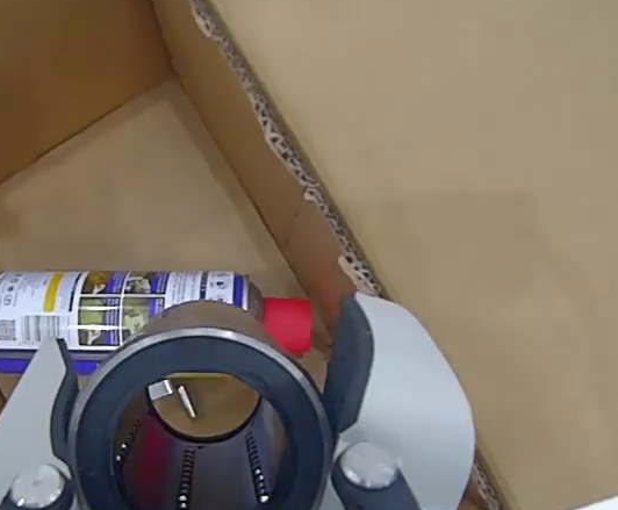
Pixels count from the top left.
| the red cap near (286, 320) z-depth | 12.7 inches |
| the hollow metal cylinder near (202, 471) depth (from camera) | 4.8 inches |
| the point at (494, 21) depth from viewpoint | 8.2 inches |
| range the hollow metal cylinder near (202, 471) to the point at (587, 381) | 5.7 inches |
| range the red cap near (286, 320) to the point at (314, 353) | 2.0 inches |
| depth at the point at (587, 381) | 8.0 inches |
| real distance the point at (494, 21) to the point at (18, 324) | 10.5 inches |
